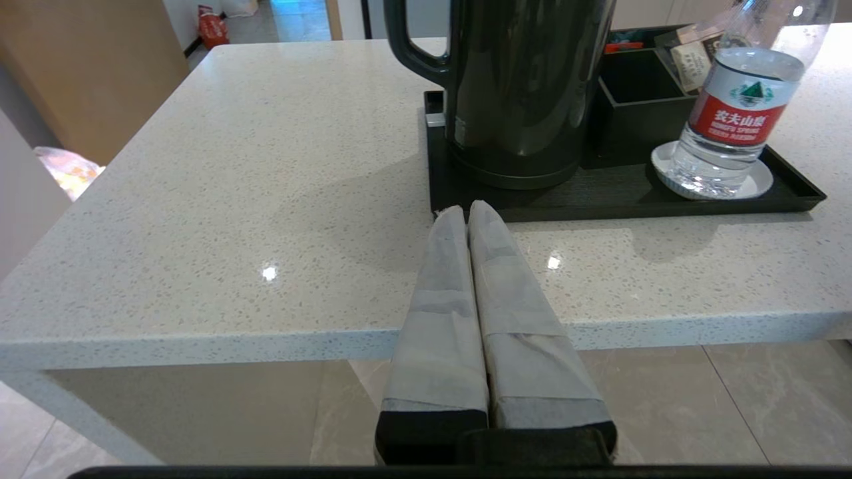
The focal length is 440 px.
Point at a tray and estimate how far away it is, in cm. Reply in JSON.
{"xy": [614, 191], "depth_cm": 41.9}
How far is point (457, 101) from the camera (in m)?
0.379
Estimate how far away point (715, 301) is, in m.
0.334
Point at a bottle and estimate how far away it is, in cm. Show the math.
Location: (773, 37)
Edge pixels: (711, 66), (784, 107)
Span in the image = √((784 − 711)² + (107 − 66)²) = 84 px
Real span ≈ 6.0 cm
Depth = focal length × real span ÷ span in the image = 440 × 6.0 ÷ 84 = 31.4 cm
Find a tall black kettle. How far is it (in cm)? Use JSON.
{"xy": [516, 68], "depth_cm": 33.1}
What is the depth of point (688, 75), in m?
0.451
